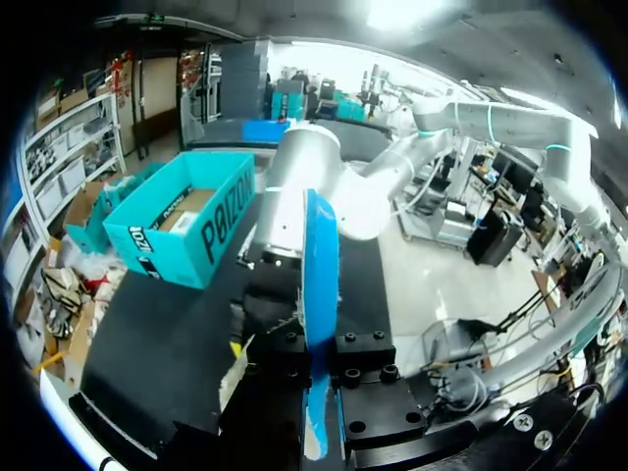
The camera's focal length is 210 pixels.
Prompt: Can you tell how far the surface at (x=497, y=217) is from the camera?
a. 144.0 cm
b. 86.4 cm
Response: a

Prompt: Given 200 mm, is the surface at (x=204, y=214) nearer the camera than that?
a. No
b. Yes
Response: a

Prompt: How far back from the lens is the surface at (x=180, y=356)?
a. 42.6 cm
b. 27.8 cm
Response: b

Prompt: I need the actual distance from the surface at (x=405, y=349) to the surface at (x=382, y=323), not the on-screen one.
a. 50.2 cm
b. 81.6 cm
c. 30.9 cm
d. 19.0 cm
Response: b

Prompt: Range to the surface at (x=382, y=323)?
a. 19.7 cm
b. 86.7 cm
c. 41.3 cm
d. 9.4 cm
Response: c

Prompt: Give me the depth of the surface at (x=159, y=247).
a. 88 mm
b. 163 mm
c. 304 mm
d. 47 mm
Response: c

